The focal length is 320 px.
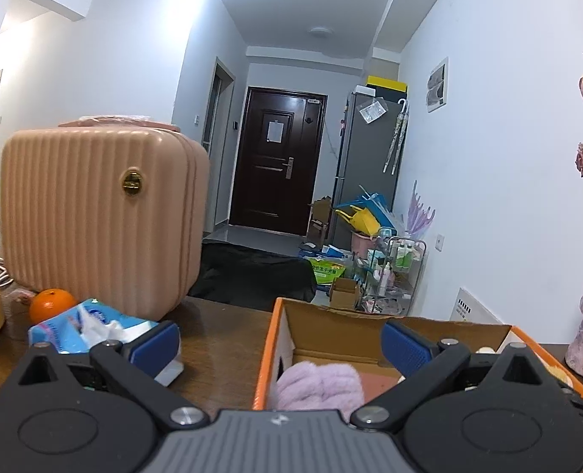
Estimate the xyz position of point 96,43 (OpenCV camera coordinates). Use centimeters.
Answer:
(-189.6, -193.1, 225.6)

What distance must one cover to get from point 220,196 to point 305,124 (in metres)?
1.640

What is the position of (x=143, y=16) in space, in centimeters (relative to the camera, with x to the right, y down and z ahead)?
(-136.1, -208.5, 219.6)

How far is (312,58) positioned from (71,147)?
448.3 cm

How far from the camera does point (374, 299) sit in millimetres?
2014

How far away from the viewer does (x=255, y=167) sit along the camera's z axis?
4686 millimetres

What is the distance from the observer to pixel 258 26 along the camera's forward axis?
3.338 metres

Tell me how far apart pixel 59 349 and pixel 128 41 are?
3.081m

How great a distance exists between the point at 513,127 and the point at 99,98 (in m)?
3.121

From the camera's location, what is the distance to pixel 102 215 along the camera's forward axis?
1.021ft

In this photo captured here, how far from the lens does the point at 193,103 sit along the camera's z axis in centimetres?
278.3

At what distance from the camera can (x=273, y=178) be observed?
15.416ft

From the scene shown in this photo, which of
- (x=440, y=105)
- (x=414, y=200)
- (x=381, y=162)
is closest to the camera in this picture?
(x=440, y=105)

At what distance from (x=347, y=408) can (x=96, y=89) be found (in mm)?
3235

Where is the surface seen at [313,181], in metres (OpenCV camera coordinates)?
(0.322, -0.817, 4.660)

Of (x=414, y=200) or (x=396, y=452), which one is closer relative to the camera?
(x=396, y=452)

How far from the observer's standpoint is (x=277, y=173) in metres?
4.679

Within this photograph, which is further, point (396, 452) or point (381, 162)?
point (381, 162)

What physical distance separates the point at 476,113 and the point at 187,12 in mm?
2459

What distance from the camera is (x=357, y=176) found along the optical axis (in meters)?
2.876

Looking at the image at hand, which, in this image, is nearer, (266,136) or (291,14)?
(291,14)

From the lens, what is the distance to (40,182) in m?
0.305

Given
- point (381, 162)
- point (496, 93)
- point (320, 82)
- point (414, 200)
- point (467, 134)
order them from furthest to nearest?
point (320, 82) > point (381, 162) > point (414, 200) > point (467, 134) > point (496, 93)
